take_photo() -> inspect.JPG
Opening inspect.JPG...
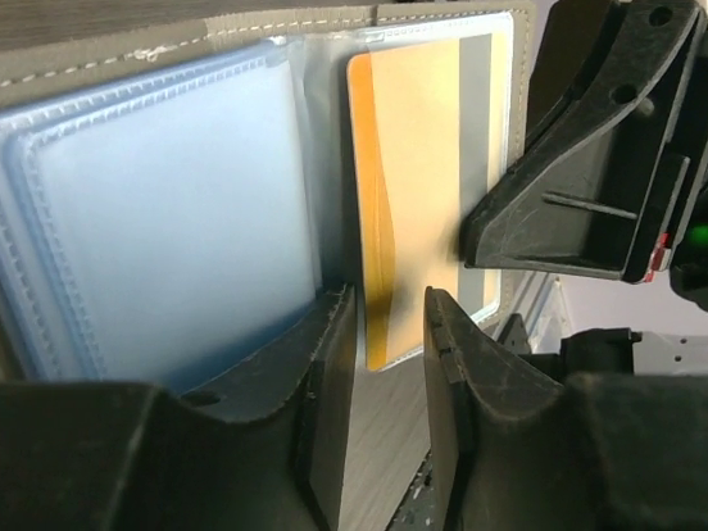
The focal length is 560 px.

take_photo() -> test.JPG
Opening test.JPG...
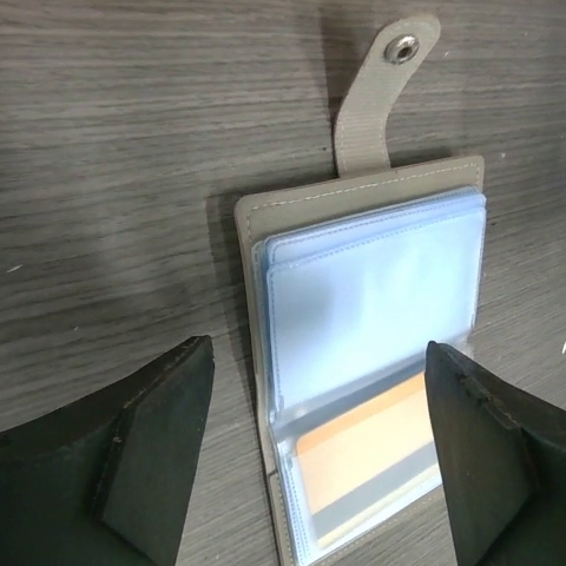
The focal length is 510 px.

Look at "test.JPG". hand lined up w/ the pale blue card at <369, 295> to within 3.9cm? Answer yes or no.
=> yes
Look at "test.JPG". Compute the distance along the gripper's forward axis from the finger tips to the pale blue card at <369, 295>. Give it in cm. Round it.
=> 3cm
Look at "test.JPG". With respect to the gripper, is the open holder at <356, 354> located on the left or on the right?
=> right
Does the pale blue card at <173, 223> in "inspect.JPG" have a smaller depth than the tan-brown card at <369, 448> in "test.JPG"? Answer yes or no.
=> yes
